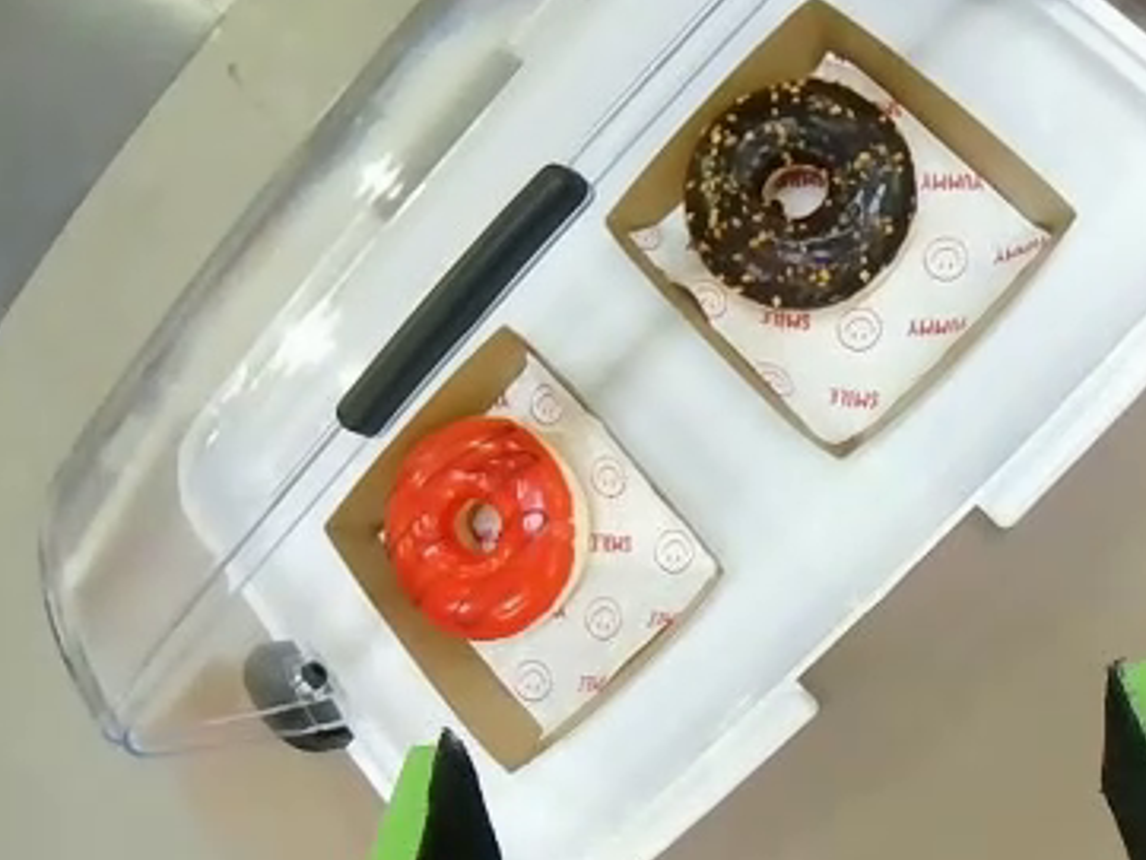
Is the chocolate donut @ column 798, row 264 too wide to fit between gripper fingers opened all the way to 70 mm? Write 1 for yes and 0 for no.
1
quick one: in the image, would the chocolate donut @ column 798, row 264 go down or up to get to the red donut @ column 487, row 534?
down
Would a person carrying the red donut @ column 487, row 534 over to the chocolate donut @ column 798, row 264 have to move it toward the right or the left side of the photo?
right
